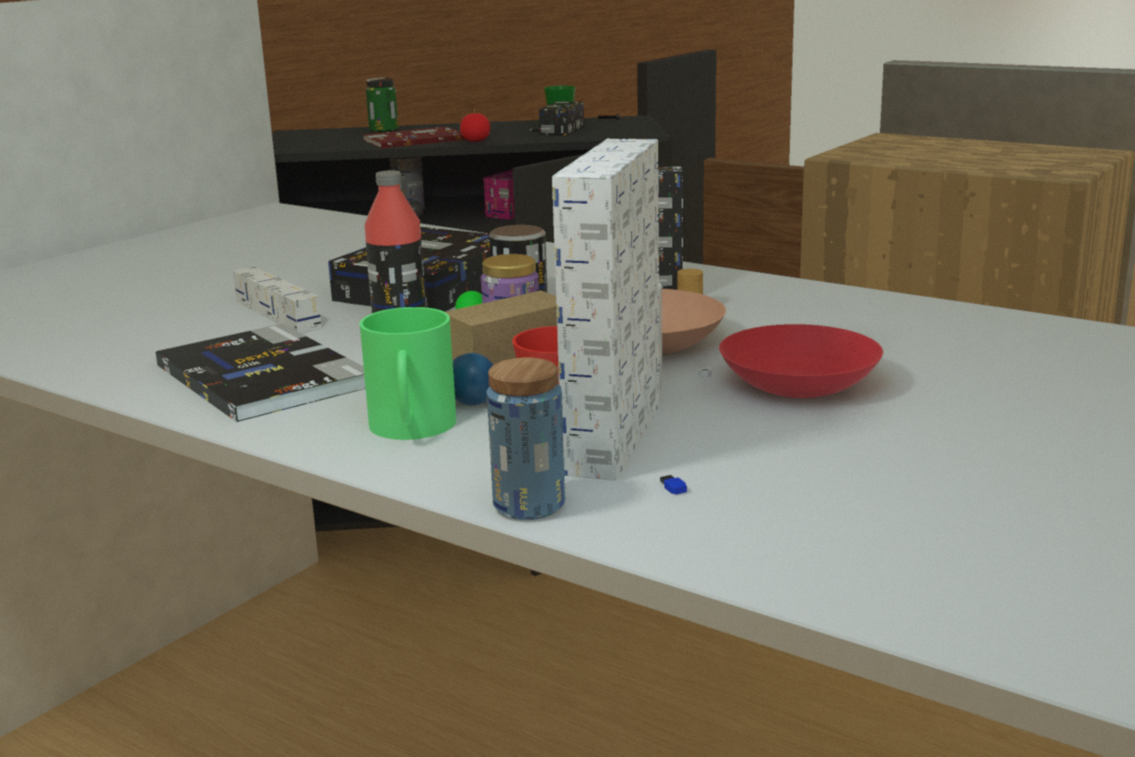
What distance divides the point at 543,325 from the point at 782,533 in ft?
1.55

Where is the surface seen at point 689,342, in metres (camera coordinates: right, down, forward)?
(0.142, -0.042, 1.467)

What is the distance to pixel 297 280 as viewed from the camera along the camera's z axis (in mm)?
1864

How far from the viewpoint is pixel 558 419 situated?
3.527ft

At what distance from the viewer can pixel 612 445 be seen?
1.16 meters

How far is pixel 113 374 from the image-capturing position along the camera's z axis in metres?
1.49

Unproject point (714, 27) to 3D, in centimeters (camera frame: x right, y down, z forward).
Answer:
(64.9, -155.6, 556.5)

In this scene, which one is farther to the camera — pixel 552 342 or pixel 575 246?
pixel 552 342

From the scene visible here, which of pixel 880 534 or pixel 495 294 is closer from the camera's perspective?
pixel 880 534

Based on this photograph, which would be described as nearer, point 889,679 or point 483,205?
point 889,679

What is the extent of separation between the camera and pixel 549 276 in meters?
1.84

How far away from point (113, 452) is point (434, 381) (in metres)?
1.16

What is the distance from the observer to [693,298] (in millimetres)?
1581

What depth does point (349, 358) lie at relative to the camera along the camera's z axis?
152.0 cm

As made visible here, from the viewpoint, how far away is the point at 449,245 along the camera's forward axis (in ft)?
5.90

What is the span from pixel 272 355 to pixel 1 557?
880 millimetres

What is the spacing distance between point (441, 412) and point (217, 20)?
4.111 ft
